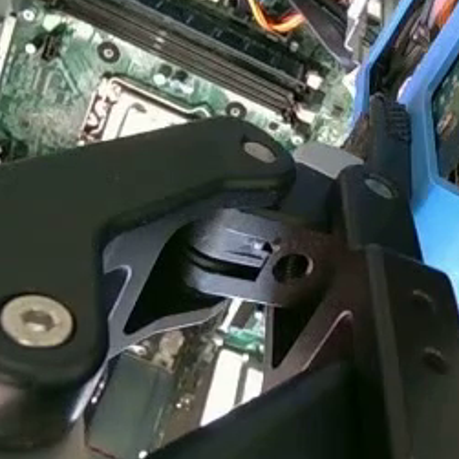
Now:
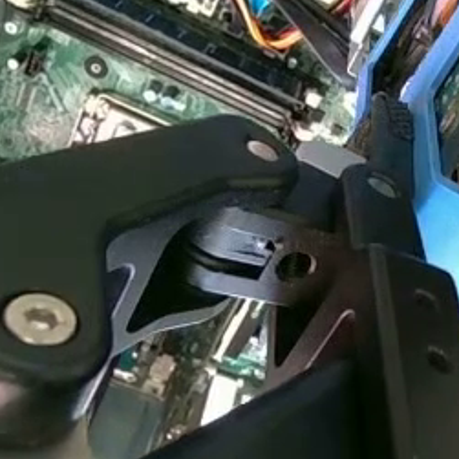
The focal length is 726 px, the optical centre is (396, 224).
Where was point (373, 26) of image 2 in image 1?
[370, 6]
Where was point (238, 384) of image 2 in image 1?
[244, 359]
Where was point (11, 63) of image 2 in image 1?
[29, 47]
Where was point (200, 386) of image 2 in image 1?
[207, 356]
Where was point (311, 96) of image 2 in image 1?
[312, 77]
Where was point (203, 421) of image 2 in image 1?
[211, 392]
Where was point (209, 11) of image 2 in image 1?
out of view
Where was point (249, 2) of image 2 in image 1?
out of view
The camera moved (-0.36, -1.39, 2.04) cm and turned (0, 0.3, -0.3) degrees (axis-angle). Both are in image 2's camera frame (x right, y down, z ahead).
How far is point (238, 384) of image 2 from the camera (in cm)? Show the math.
Match in image 1: (244, 359)
Lens distortion: small
Corrected for the turn = (244, 359) rotated by (0, -0.3, 0.3) degrees = (239, 358)
Disparity in y = 358 - 384 = -26 px
Pixels from centre = 358 - 224 = 134 px
Depth = (focal length · move down - pixels from centre · move ahead) / disparity = (726 · (-1.39) - 134 · 2.04) / (-26) = (-1009.14 - 273.36) / (-26) = -1282.5 / (-26) = 49.3 cm
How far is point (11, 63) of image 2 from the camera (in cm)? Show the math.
Match in image 1: (29, 47)
Lens distortion: small
Corrected for the turn = (29, 47) rotated by (0, -0.3, 0.3) degrees = (25, 45)
Disparity in y = 45 - 63 = -18 px
Pixels from centre = 45 - 224 = -179 px
Depth = (focal length · move down - pixels from centre · move ahead) / disparity = (726 · (-1.39) - (-179) · 2.04) / (-18) = (-1009.14 - (-365.16)) / (-18) = -643.98 / (-18) = 35.8 cm
